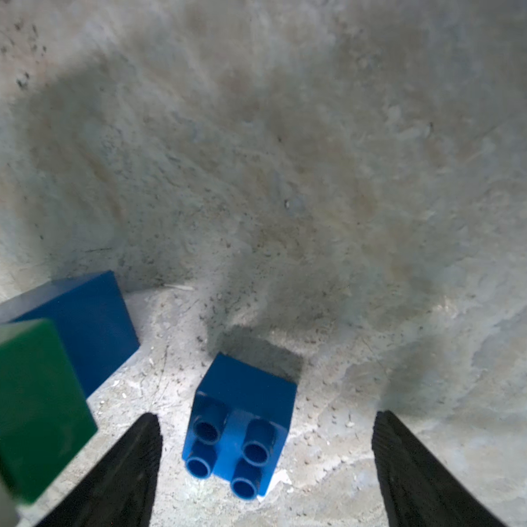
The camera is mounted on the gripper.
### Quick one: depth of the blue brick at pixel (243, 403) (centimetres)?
9.4 cm

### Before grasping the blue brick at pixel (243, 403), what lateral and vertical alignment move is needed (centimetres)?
0.6 cm to the left, then 0.8 cm up

